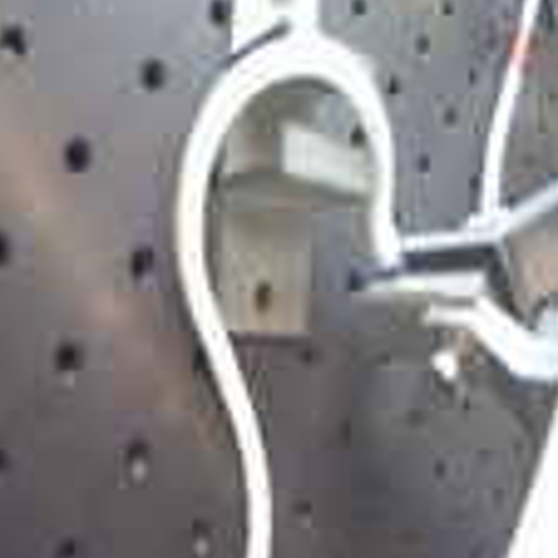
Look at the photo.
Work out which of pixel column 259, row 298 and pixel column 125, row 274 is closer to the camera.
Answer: Pixel column 125, row 274
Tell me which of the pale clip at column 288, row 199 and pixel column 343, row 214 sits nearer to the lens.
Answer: The pale clip at column 288, row 199
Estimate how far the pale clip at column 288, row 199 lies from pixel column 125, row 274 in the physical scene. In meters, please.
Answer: 0.044 meters
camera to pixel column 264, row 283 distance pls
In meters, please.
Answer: 0.140 meters
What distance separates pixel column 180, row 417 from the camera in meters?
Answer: 0.124 meters
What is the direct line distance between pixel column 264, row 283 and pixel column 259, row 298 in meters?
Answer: 0.004 meters
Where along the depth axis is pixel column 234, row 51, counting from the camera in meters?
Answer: 0.129 meters
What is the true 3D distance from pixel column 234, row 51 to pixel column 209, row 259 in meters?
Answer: 0.041 meters
